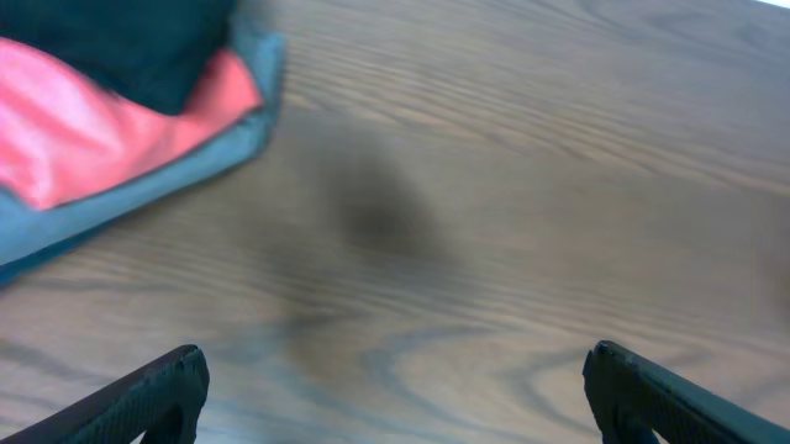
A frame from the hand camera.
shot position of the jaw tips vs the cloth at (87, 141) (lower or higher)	Lower.
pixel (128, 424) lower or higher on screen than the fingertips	Lower.
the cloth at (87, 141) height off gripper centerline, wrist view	Up by 0.7 inches.
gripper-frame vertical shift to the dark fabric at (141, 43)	Up by 2.6 inches.
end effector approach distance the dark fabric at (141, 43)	5.8 inches.
